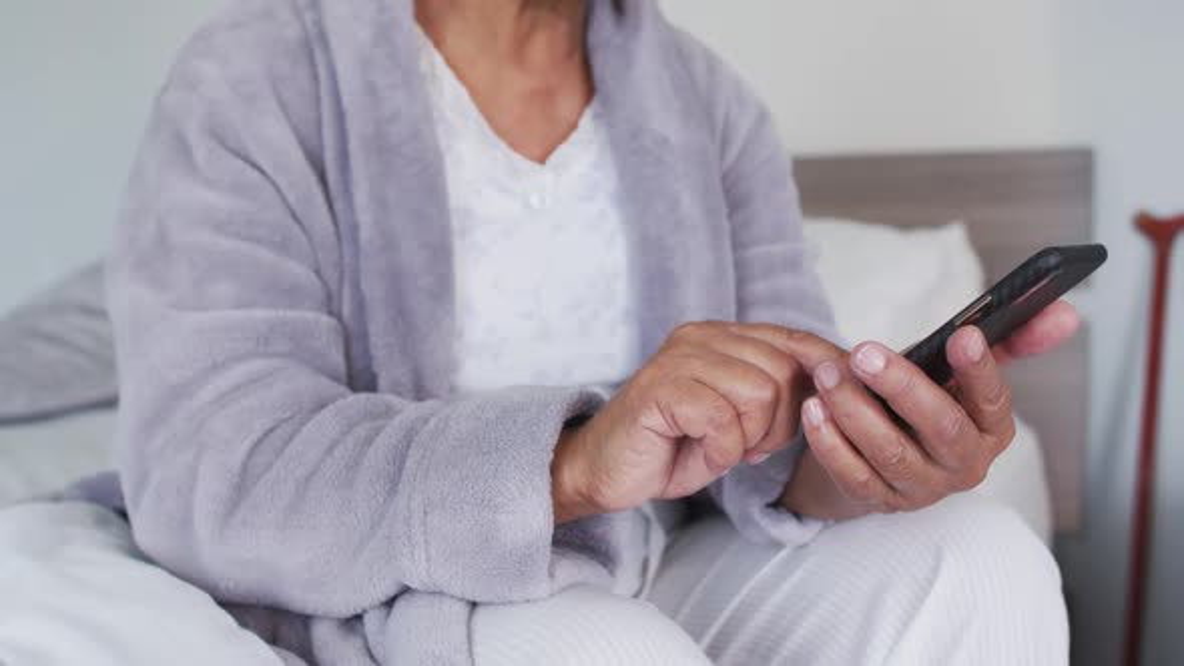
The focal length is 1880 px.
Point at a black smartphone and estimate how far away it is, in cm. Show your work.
Position in the image: (1010, 301)
Edges: (918, 364), (1104, 245)
Span in the image = √((1104 − 918)² + (364 − 245)²) = 221 px
Physical span ≈ 10.2 cm
Distance = focal length × physical span ÷ span in the image = 1880 × 10.2 ÷ 221 = 86.8 cm
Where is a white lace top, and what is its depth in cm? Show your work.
Position in the image: (532, 249)
Edges: (420, 33), (576, 382)
Span in the image = √((576 − 420)² + (382 − 33)²) = 382 px
Physical span ≈ 23.1 cm
Distance = focal length × physical span ÷ span in the image = 1880 × 23.1 ÷ 382 = 113.7 cm
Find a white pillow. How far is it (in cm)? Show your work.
Position in the image: (910, 311)
Edges: (833, 219), (1050, 540)
Span in the image = √((1050 − 833)² + (540 − 219)²) = 387 px
Physical span ≈ 32.0 cm
Distance = focal length × physical span ÷ span in the image = 1880 × 32.0 ÷ 387 = 155.5 cm
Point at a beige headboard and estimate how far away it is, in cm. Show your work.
Position in the image: (1000, 237)
Edges: (924, 157), (1080, 518)
Span in the image = √((1080 − 924)² + (518 − 157)²) = 393 px
Physical span ≈ 35.3 cm
Distance = focal length × physical span ÷ span in the image = 1880 × 35.3 ÷ 393 = 168.9 cm
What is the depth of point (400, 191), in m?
1.064
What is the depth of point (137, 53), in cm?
186.0
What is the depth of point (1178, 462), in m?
1.653
